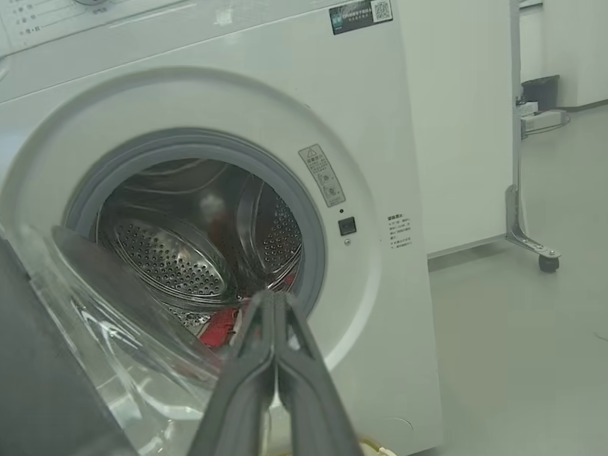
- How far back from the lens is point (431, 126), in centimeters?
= 104.4
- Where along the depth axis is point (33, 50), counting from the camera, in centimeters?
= 34.1
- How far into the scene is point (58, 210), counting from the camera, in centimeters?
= 40.9
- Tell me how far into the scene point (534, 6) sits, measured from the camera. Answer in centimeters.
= 266.0
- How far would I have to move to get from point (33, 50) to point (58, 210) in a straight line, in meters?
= 0.170
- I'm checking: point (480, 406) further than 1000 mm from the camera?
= No.
